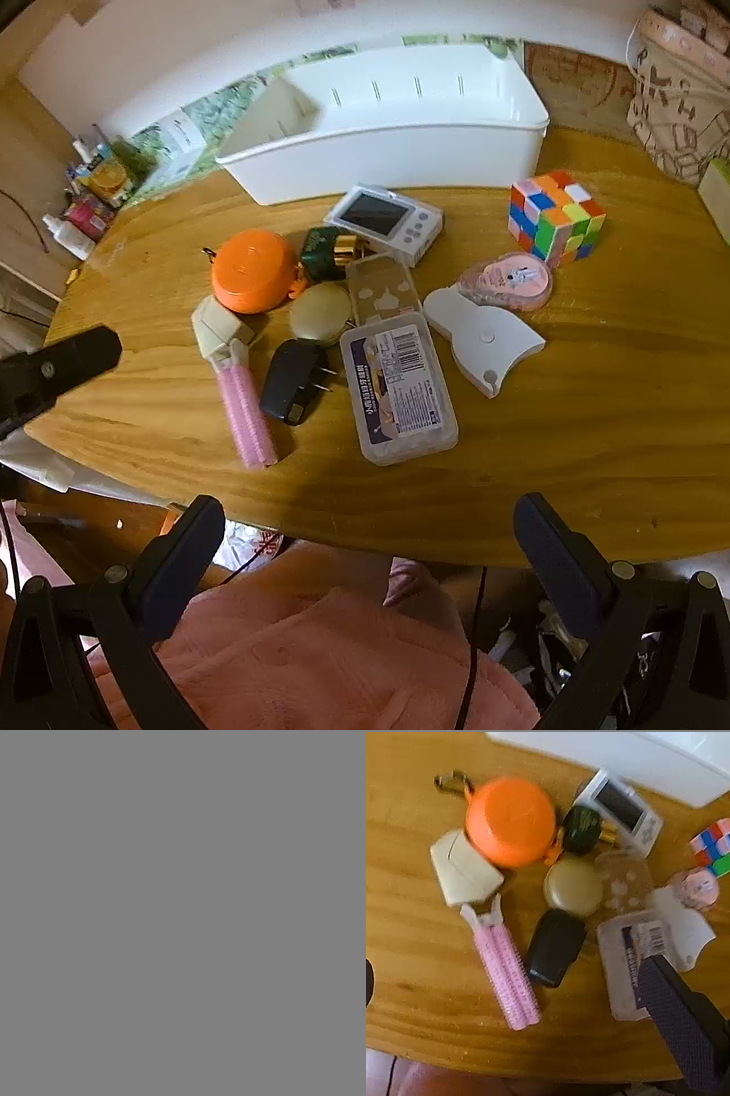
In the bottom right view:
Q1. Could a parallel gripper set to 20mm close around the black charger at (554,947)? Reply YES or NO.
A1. NO

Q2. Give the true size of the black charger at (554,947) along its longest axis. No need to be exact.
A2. approx. 60mm

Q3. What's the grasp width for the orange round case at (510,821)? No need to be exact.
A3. approx. 75mm

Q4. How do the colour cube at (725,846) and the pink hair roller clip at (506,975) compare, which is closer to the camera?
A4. the pink hair roller clip

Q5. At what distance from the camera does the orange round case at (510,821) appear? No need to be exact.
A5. approx. 248mm

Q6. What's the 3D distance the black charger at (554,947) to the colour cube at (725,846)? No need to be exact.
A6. approx. 218mm

